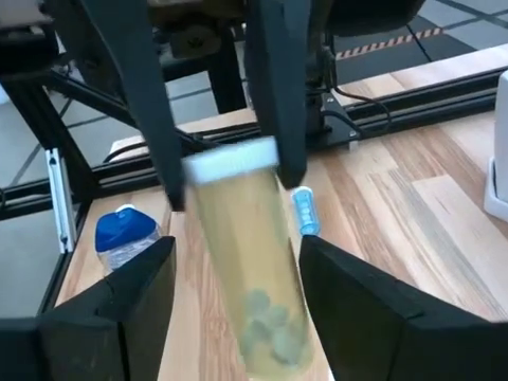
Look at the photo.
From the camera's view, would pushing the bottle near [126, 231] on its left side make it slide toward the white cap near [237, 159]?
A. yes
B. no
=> A
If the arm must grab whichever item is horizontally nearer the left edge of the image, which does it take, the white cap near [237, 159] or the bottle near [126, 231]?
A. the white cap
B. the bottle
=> B
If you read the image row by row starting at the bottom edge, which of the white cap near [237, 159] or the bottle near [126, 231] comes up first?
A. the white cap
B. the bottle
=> B
